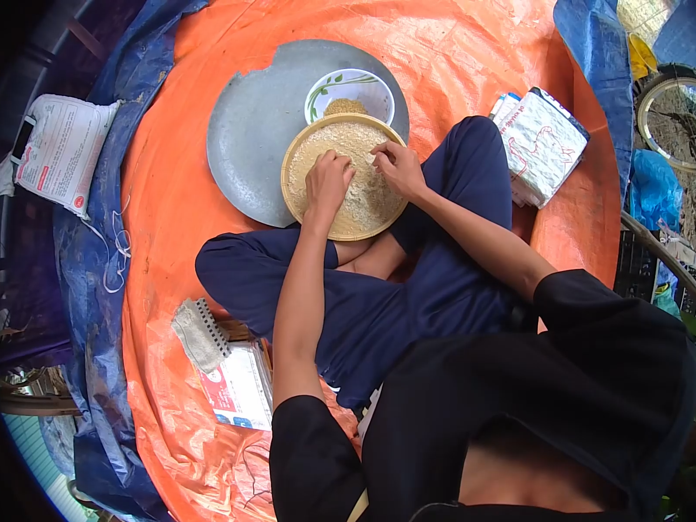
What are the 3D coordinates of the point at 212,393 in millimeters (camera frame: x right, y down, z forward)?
(-383, 360, 603)

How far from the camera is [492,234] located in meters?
0.361

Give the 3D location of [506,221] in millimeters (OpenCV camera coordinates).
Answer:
(289, -72, 426)

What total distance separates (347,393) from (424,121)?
0.629 metres

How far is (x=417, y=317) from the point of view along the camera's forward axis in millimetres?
371

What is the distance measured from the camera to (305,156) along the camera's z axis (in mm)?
533

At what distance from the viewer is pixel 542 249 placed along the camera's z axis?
505mm

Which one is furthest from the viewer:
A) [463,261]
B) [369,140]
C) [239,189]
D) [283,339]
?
[239,189]

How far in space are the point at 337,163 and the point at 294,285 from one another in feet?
0.734

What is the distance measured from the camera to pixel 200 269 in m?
0.466

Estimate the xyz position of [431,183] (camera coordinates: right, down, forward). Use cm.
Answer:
(16.7, -15.7, 50.7)

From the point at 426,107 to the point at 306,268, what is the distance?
507 mm

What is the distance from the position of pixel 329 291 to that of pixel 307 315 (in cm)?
6.8

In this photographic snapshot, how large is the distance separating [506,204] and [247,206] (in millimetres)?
559

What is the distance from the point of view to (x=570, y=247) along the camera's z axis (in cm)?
48.1

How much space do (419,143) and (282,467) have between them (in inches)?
26.62

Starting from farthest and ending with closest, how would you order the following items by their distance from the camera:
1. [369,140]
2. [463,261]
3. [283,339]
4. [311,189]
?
[369,140]
[311,189]
[463,261]
[283,339]

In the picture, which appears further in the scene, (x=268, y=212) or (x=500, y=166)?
(x=268, y=212)

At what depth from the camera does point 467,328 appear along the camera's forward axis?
1.151ft

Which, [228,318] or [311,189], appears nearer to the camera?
[311,189]

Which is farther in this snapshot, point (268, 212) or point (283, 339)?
point (268, 212)

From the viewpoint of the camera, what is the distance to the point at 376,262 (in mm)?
550

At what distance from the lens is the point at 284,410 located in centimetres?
27.1
